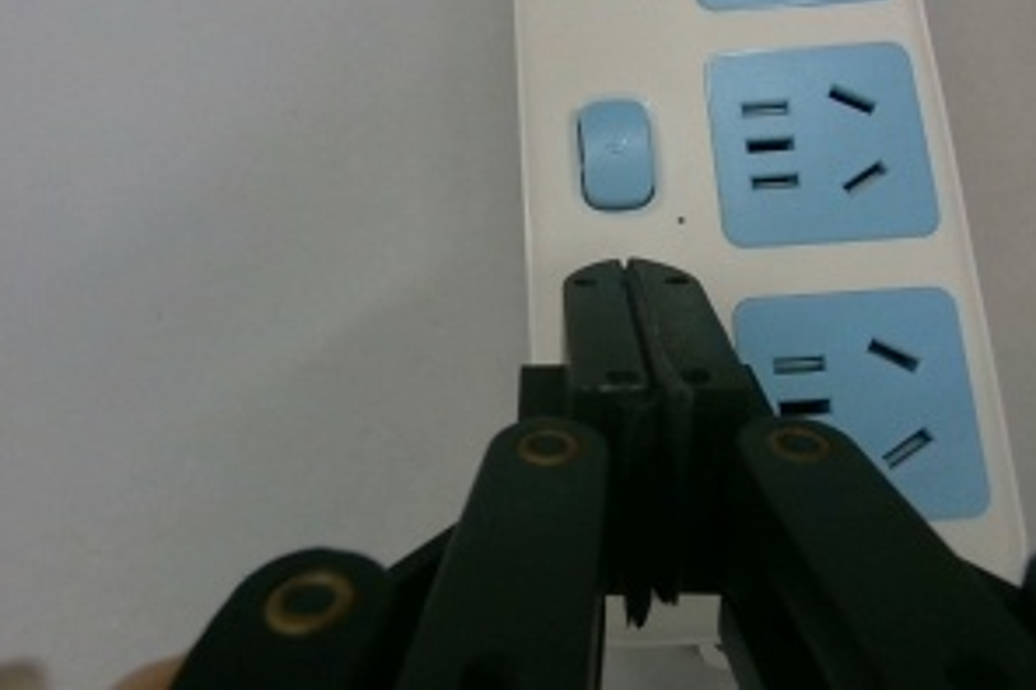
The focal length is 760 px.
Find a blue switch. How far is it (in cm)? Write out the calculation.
Position in the image: (617, 162)
Edge pixels: (612, 99), (620, 208)
Size in pixels = √((620 − 612)² + (208 − 99)²) = 109 px
True size ≈ 1.8 cm
Distance from the camera = focal length × true size / size in pixels = 760 × 1.8 / 109 = 12.6 cm
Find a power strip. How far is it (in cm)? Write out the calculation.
Position in the image: (740, 155)
Edge pixels: (529, 224), (959, 204)
Size in pixels = √((959 − 529)² + (224 − 204)²) = 430 px
True size ≈ 6.9 cm
Distance from the camera = focal length × true size / size in pixels = 760 × 6.9 / 430 = 12.2 cm
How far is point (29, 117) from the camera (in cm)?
16.5
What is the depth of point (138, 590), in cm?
14.0
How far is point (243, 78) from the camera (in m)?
0.165
